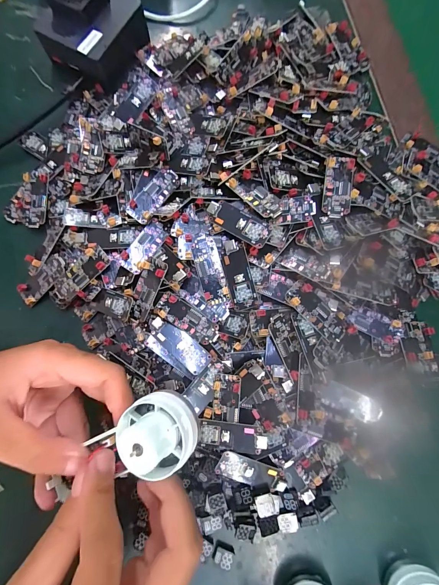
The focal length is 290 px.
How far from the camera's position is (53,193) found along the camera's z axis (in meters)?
0.254

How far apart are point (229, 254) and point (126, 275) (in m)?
0.080

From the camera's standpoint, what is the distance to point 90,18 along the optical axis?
25.2cm

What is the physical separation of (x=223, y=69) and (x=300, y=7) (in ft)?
0.387

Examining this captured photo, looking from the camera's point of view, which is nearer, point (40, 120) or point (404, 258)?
point (404, 258)

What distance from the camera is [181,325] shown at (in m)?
0.218

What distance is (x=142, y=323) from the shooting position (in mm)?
225

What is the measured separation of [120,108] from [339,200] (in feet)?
0.670

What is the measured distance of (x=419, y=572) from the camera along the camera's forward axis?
188 mm

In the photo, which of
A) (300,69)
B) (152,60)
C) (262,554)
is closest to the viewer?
(262,554)

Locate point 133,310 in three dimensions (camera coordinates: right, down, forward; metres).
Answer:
(-0.066, 0.014, 0.221)

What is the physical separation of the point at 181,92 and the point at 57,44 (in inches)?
4.66

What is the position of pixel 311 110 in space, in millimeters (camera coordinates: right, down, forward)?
(74, -146, 232)

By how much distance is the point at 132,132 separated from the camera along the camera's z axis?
24.6 centimetres

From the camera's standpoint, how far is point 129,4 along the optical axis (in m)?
0.263

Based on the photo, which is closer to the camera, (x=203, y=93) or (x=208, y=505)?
(x=208, y=505)

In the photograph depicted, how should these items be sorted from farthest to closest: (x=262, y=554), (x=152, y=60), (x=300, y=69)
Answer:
(x=152, y=60) > (x=300, y=69) > (x=262, y=554)

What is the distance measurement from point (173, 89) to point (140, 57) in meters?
0.066

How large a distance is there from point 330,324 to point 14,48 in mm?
410

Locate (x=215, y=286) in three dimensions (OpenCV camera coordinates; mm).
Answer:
(-3, -5, 217)

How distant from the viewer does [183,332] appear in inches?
8.58

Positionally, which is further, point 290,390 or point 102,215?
point 102,215

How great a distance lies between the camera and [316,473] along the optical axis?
0.680 ft
